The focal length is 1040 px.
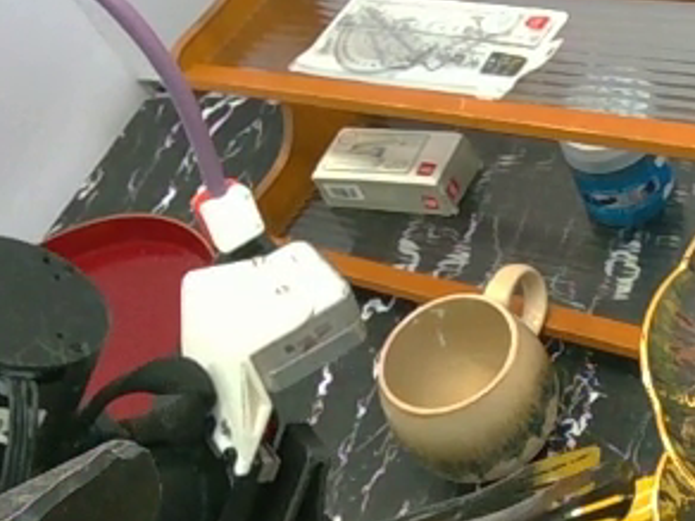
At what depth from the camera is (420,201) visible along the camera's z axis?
2.517 feet

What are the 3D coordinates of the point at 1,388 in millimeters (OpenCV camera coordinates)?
(-90, 35, 284)

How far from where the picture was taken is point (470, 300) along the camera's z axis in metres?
0.597

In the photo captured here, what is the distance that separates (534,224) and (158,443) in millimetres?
438

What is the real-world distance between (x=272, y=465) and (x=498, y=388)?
214mm

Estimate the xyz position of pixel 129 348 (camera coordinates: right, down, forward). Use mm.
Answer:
(-167, 71, 836)

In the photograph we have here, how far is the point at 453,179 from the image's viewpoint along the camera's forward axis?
2.490 ft

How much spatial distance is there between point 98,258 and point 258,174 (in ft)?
0.506

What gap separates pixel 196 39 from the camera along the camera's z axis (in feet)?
2.478

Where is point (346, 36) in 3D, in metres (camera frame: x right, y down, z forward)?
(0.002, -0.148, 0.710)

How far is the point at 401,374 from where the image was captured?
60.2cm

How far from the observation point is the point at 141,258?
907 millimetres

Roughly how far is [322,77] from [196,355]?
14.69 inches

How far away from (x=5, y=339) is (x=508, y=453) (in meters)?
0.343

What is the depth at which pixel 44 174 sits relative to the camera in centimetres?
103.8

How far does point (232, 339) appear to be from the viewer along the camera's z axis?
13.42 inches

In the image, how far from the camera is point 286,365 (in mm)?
349
